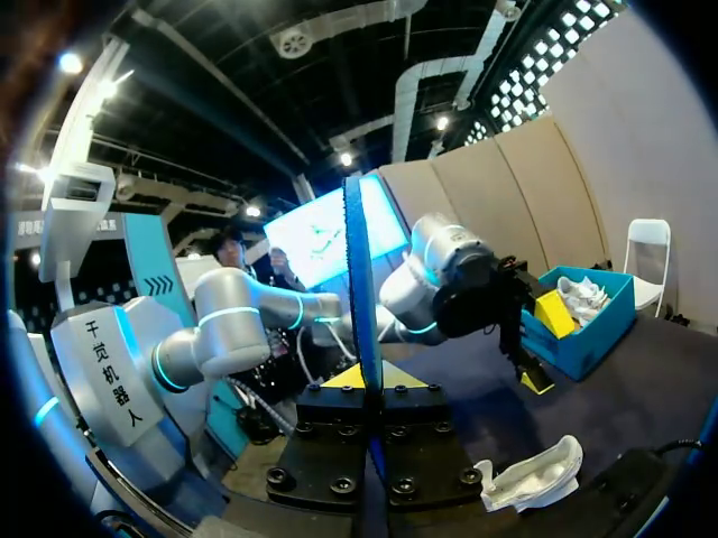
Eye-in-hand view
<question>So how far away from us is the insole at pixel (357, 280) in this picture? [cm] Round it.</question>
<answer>8 centimetres or so.</answer>
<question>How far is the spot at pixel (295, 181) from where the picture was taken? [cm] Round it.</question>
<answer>Around 516 centimetres.</answer>
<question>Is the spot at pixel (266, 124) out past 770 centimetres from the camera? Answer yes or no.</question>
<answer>no</answer>
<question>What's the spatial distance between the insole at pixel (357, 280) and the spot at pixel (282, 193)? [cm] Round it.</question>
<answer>Close to 602 centimetres.</answer>
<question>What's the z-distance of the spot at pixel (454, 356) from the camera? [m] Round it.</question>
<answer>Close to 0.80 metres.</answer>
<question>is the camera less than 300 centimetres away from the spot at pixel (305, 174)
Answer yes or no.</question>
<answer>no</answer>
